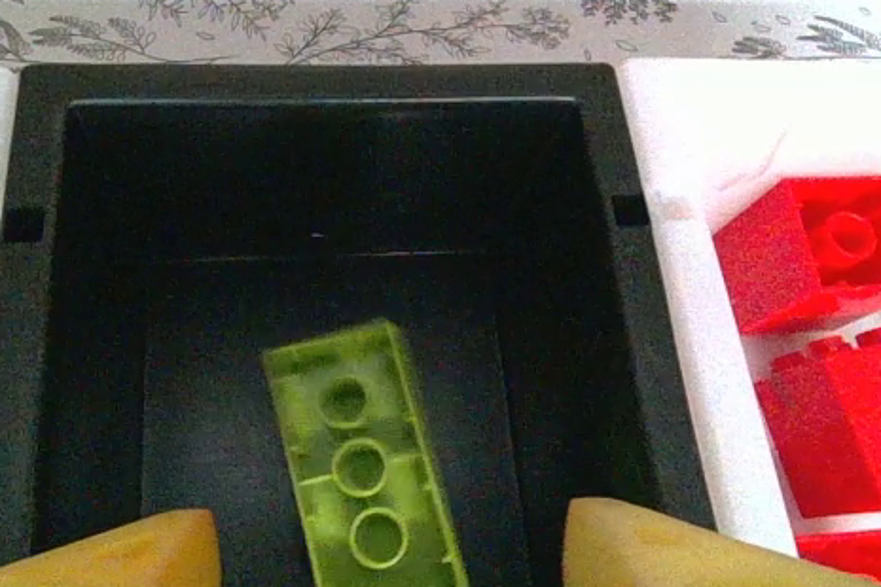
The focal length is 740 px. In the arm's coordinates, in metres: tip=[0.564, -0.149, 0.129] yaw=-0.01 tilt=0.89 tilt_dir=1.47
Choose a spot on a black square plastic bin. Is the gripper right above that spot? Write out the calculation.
Black square plastic bin: at (317, 93)
Spot straight below the gripper: (351, 570)
Error right in the image ≈ -0.012 m
Error up in the image ≈ 0.084 m
Image right, in the arm's axes = (cos(yaw), sin(yaw)) = (cos(-0.01), sin(-0.01)) = (1.000, -0.010)
Image up, in the arm's axes = (-sin(yaw), cos(yaw)) = (0.010, 1.000)
Move = error right × image right + error up × image up = -0.012 × (1.000, -0.010) + 0.084 × (0.010, 1.000) = (-0.011, 0.084) m
Goal = tip + move = (0.564, -0.149) + (-0.011, 0.084) = (0.553, -0.065) m
Length of the move = √((-0.011)² + 0.084²) = 0.085 m
Lined up (within 0.02 m)? 0.085 ≥ 0.02, so no
